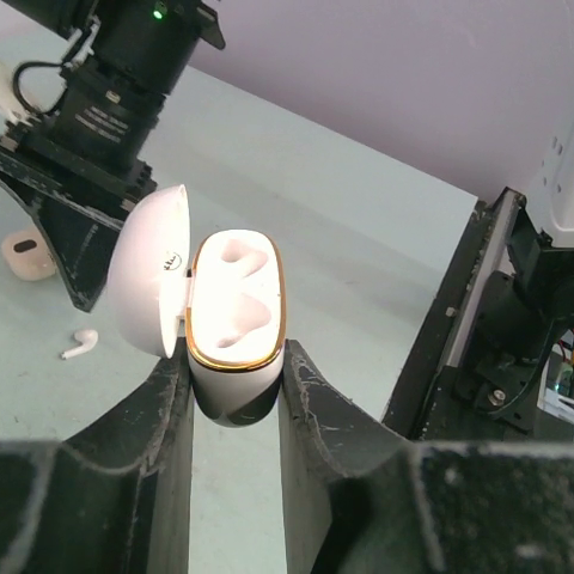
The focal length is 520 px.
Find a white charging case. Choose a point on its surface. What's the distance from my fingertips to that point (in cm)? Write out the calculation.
Where the fingertips would meet: at (242, 349), depth ≈ 14.9 cm
White charging case: at (224, 298), depth ≈ 11.9 cm
Ahead = object depth − fingertip depth = 11.9 − 14.9 = -3.0 cm
Right of the fingertips ≈ -0.4 cm
Down from the fingertips ≈ -1.5 cm
Distance = √(ahead² + right² + down²) = √((-3.0)² + (-0.4)² + (-1.5)²) = 3.4 cm
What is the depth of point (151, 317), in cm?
11.1
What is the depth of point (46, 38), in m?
0.779
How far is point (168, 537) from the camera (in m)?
0.079
